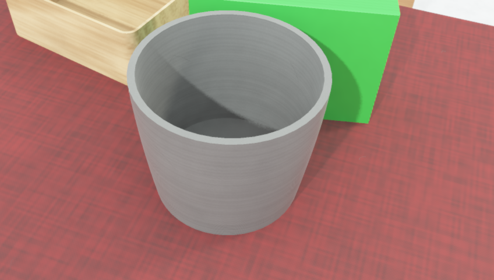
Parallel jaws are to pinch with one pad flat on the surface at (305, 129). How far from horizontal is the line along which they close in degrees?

2

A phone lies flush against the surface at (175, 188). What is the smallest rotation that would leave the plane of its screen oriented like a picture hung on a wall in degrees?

6

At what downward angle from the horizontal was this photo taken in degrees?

47

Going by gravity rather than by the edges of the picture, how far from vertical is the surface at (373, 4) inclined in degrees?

90

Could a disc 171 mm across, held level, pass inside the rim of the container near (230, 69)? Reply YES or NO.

NO

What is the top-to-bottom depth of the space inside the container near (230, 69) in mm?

78

